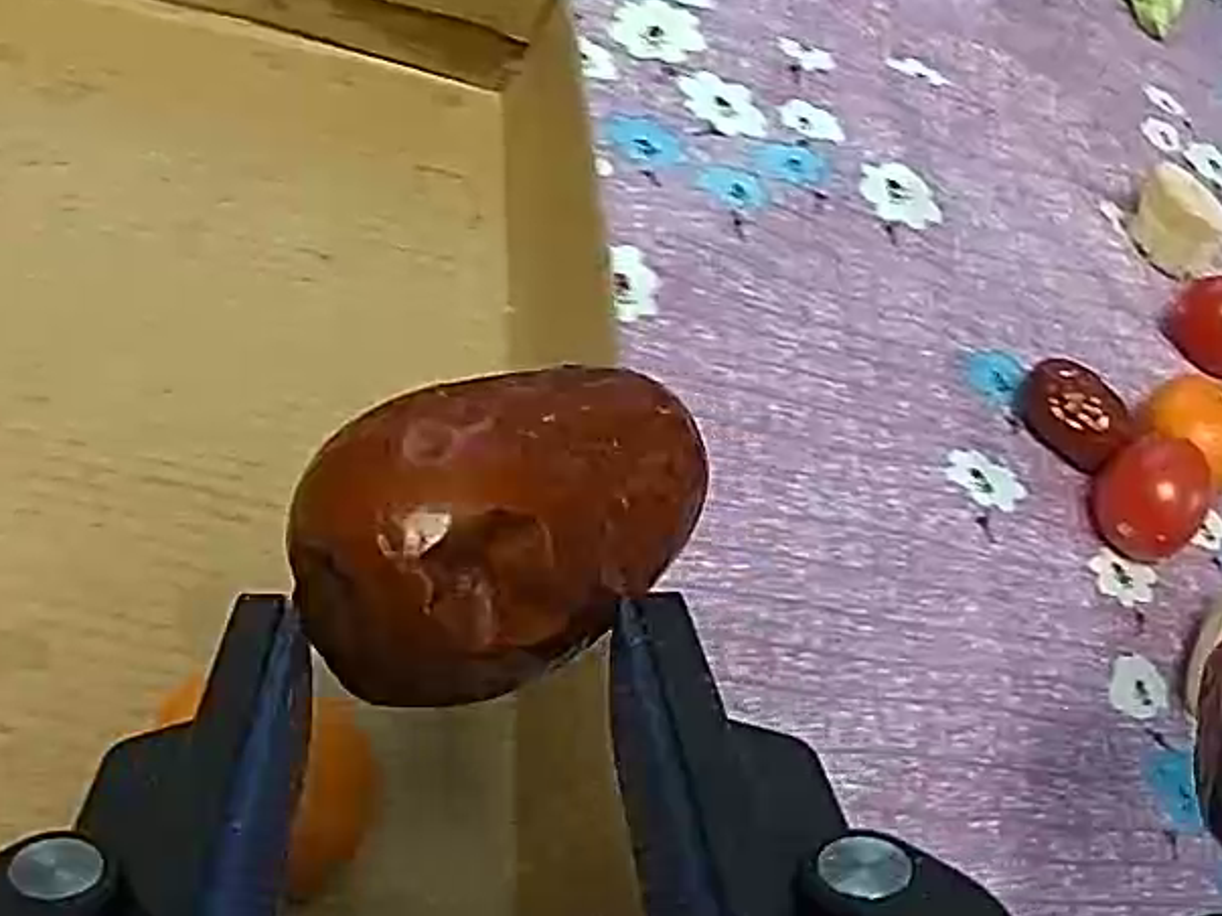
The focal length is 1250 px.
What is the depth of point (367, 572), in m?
0.108
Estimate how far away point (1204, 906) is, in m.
0.206
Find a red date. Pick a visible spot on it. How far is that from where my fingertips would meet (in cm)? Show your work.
Where the fingertips would meet: pixel (452, 634), depth ≈ 13.1 cm
Red date: pixel (499, 531), depth ≈ 11.0 cm
Forward = object depth − fingertip depth = 11.0 − 13.1 = -2.1 cm
Right of the fingertips ≈ 0.4 cm
Down from the fingertips ≈ -1.5 cm
Straight-line distance = √(forward² + right² + down²) = √((-2.1)² + 0.4² + (-1.5)²) = 2.6 cm
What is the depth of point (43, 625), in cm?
18.8
